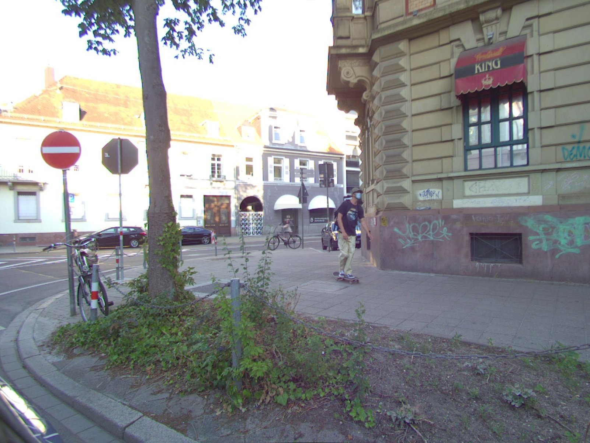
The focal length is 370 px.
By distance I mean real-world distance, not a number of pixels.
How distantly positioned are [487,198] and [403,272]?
7.08ft

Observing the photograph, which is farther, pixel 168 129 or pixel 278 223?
pixel 278 223

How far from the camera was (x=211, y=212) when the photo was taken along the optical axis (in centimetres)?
3317

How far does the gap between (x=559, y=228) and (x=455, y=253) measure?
1.76m

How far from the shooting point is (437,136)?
7.43 m

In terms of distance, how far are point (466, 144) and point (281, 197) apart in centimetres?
2959

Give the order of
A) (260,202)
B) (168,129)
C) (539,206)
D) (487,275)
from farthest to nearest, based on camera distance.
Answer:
(260,202)
(487,275)
(539,206)
(168,129)

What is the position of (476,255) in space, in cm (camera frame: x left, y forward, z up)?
(-355, 701, -65)

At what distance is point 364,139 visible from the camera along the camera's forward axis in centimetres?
1095

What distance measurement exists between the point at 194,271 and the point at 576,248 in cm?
621

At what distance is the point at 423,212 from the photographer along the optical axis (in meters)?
7.51

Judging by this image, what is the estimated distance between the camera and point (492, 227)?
666 cm

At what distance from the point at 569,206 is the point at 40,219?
30.7 metres

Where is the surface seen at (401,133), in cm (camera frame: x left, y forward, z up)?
(-229, 778, 183)

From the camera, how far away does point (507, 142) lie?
22.0 feet

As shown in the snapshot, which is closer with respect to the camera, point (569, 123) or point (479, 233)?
point (569, 123)

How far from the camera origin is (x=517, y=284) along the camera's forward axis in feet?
19.3

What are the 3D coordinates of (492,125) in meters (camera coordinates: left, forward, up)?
(-3.80, 6.87, 1.80)

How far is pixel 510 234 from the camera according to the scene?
21.9 feet

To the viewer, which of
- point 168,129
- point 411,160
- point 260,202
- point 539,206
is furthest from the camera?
point 260,202

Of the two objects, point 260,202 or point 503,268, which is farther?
point 260,202

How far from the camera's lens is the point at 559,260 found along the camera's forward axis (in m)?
6.04

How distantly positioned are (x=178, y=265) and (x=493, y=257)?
5658mm
